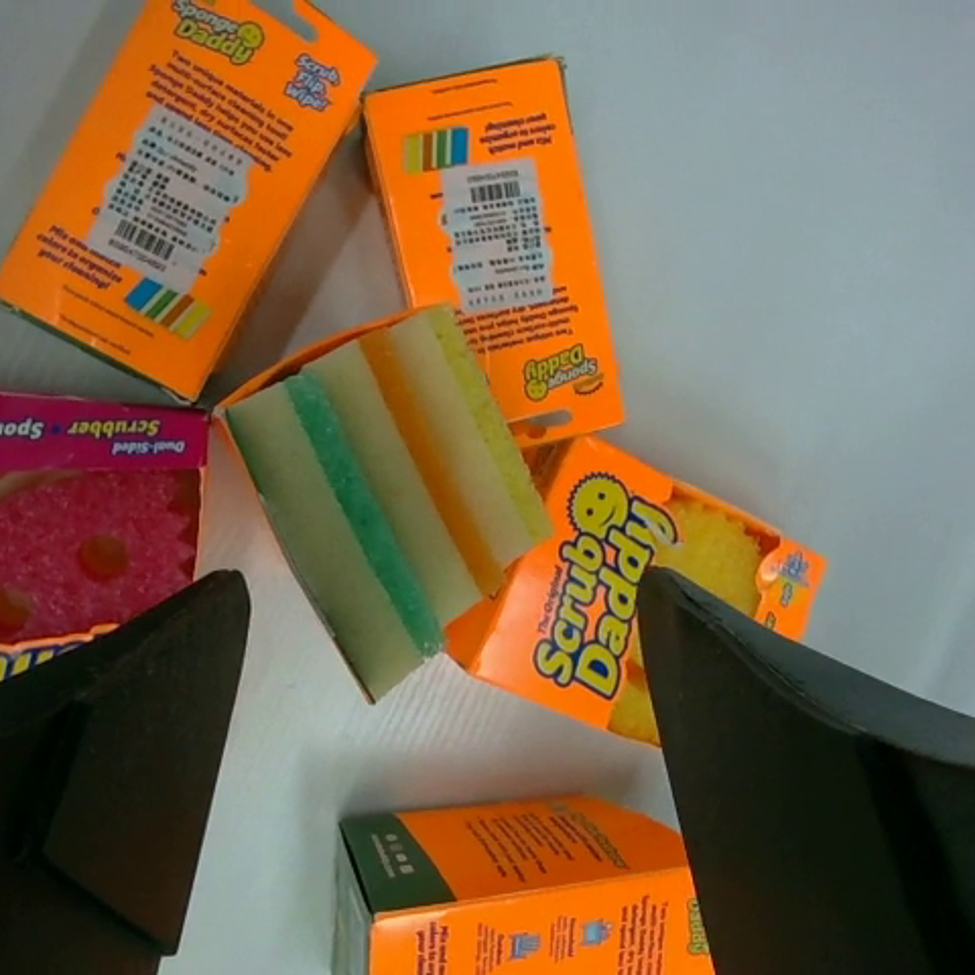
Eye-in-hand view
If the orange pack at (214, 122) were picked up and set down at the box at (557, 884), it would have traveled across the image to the right.
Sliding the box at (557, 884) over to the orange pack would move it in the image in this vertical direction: up.
